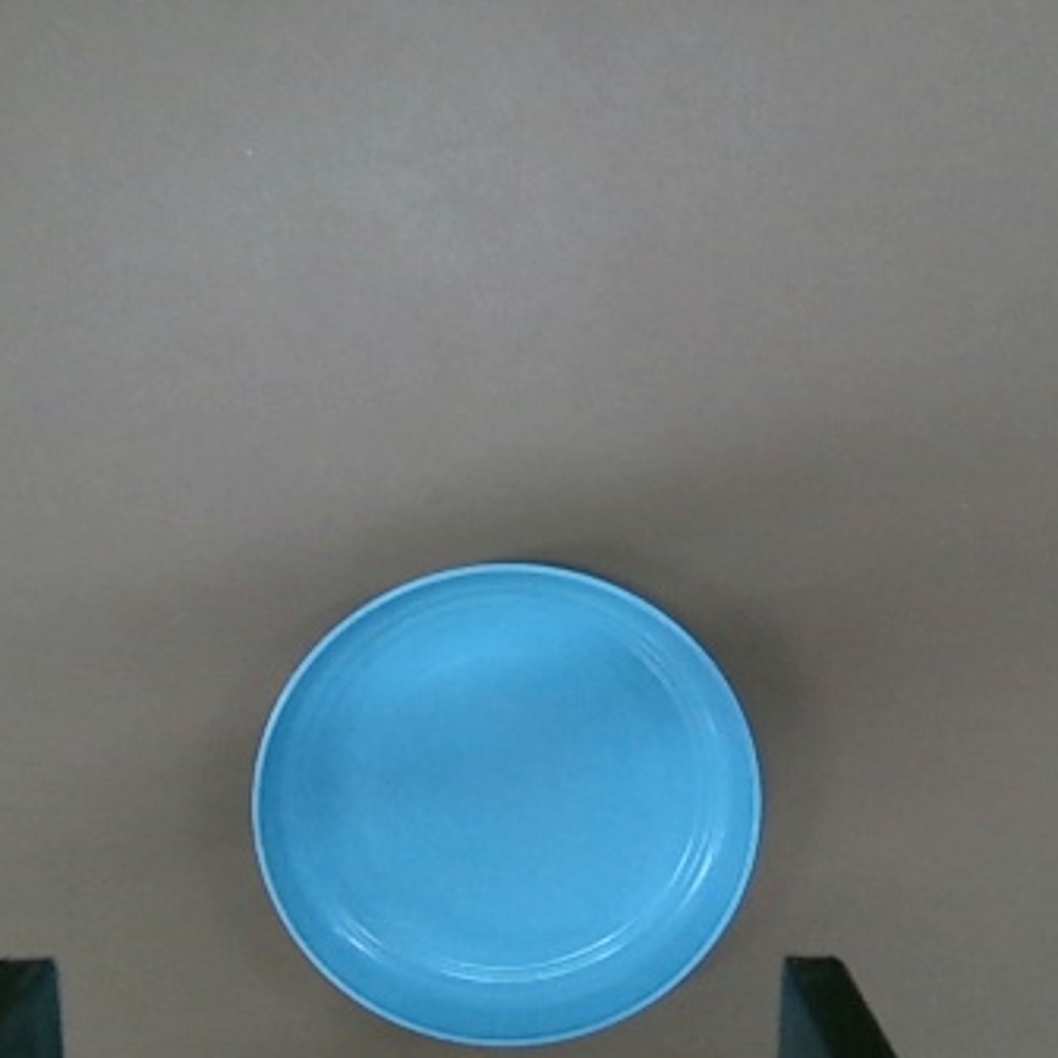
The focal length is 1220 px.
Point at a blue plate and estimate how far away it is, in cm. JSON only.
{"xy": [508, 807], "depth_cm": 49.3}
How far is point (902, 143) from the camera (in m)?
0.465
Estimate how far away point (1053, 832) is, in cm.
50.6
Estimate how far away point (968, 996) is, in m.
0.516
